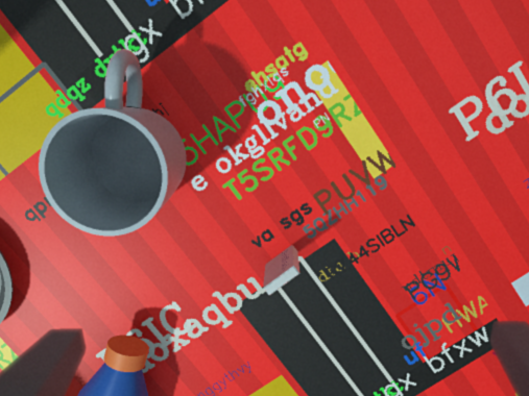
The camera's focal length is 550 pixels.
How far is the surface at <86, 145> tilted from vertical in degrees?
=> Around 3°
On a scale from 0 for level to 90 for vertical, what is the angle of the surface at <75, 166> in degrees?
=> Around 88°
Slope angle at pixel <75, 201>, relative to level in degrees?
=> Around 89°
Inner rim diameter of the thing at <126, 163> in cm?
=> Around 6.7 centimeters
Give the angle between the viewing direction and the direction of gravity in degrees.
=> Around 11°
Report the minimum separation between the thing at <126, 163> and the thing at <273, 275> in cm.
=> Around 8.4 centimeters
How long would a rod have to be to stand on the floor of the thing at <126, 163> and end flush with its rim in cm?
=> Around 7.4 centimeters
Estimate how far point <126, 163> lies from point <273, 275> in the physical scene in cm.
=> Around 13.2 centimeters
